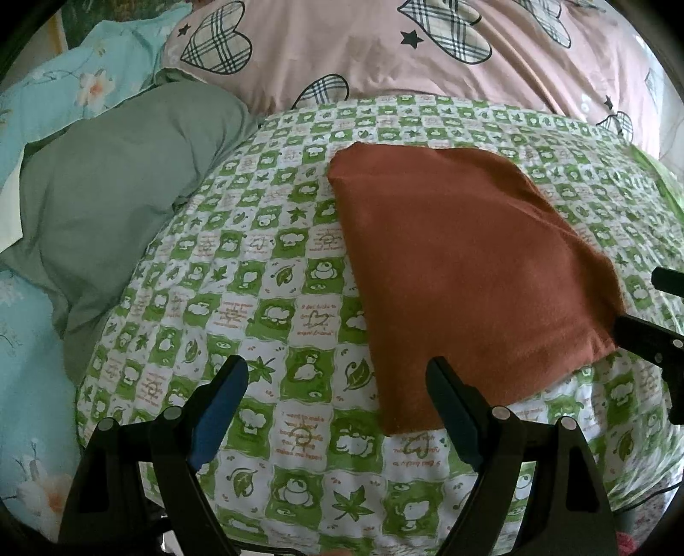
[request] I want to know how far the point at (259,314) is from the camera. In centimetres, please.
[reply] The point at (259,314) sits about 23.1cm away.
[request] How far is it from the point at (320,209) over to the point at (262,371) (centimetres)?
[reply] Straight line: 19.8cm.
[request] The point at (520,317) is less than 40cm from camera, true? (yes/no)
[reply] yes
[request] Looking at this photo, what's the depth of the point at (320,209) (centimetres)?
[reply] Its depth is about 30.8cm.
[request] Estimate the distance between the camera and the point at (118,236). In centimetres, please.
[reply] Maybe 27.1cm.
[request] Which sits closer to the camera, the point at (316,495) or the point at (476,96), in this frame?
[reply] It's the point at (316,495).
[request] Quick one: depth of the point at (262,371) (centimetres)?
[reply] It's roughly 19.6cm from the lens.
